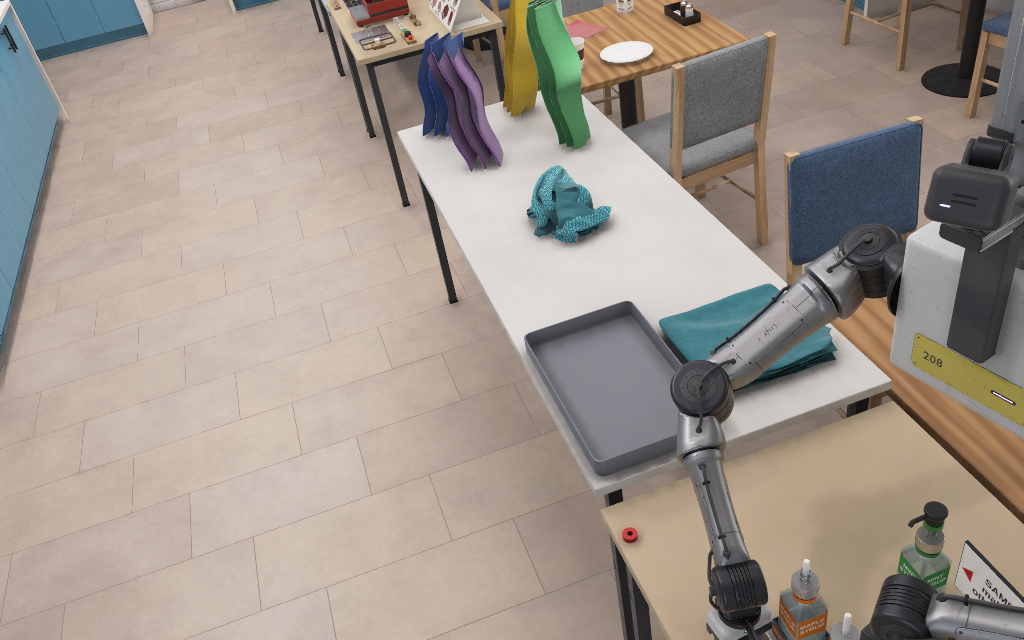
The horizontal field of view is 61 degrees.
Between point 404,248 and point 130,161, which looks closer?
point 404,248

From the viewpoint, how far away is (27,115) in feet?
17.451

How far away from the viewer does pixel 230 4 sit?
7561 mm

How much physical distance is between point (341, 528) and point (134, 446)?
40.31 inches

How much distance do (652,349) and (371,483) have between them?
131.2cm

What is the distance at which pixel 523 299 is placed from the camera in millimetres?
2335

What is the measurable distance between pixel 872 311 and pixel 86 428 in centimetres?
292.3

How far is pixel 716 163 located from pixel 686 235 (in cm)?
110.5

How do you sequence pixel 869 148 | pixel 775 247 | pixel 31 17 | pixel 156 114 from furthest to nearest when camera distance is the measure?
pixel 31 17 > pixel 156 114 > pixel 775 247 > pixel 869 148

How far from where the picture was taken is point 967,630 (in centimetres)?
104.3

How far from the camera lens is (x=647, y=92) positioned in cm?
508.7

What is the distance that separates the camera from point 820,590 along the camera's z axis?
1585 millimetres

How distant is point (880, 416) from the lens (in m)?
1.887

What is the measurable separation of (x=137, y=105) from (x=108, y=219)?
170.6 cm

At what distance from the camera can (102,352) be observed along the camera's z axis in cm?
386.3

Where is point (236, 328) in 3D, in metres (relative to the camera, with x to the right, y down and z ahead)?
(-1.213, 0.037, 3.848)

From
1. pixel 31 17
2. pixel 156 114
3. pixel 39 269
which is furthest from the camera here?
pixel 31 17

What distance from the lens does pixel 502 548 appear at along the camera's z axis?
8.836 ft

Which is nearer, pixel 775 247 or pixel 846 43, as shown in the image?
pixel 775 247

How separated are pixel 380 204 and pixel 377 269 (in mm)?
608

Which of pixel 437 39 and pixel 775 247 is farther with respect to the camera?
pixel 775 247

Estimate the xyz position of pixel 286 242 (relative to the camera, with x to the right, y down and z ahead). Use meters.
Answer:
(-1.128, -0.388, 4.371)

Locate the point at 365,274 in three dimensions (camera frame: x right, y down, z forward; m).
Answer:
(-0.675, -0.210, 4.028)
